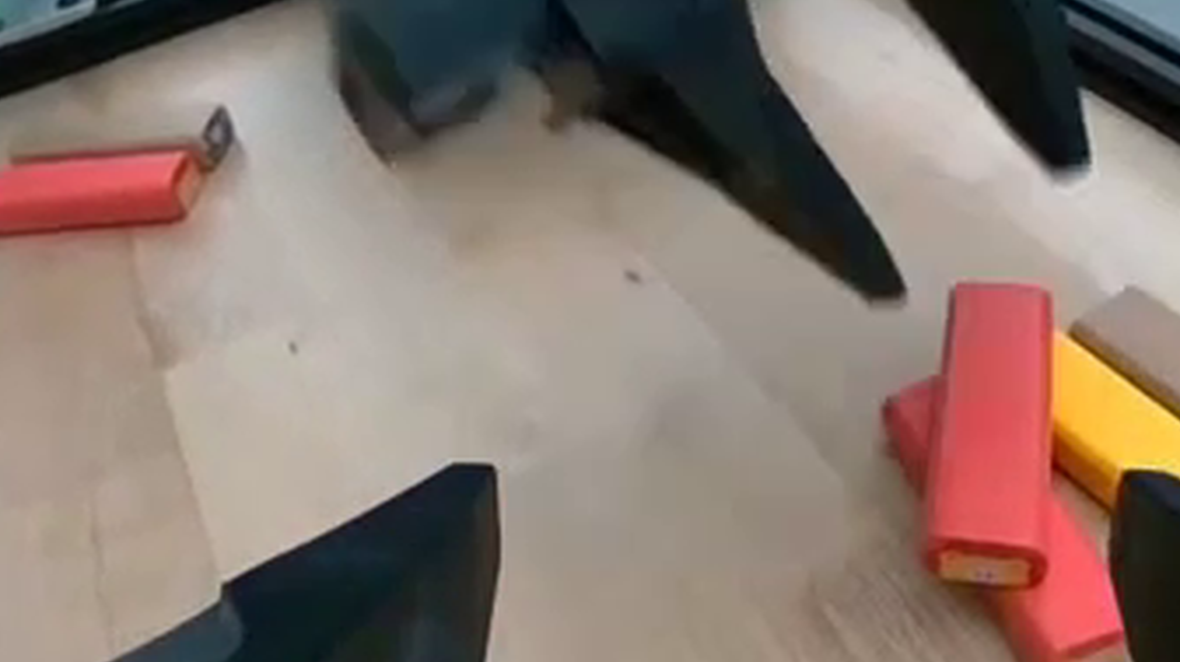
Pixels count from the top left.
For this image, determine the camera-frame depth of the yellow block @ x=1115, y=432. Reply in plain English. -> The distance from the camera to the yellow block @ x=1115, y=432 is 25.5cm.
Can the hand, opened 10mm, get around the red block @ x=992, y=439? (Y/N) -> N
